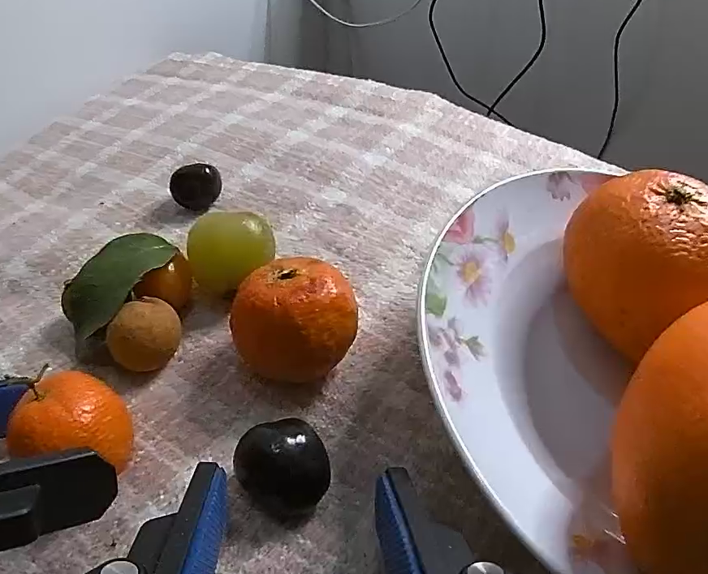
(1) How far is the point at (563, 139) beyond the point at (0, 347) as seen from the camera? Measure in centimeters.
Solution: Approx. 37.1cm
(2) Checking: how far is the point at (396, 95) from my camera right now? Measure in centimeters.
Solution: Approx. 31.0cm
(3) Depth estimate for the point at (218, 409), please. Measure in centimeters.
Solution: Approx. 14.8cm
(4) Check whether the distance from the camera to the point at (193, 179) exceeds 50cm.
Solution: No
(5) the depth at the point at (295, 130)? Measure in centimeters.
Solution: Approx. 27.5cm
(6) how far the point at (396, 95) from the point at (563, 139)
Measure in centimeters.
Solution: Approx. 31.4cm
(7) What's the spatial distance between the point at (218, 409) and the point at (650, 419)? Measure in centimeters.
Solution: Approx. 12.1cm
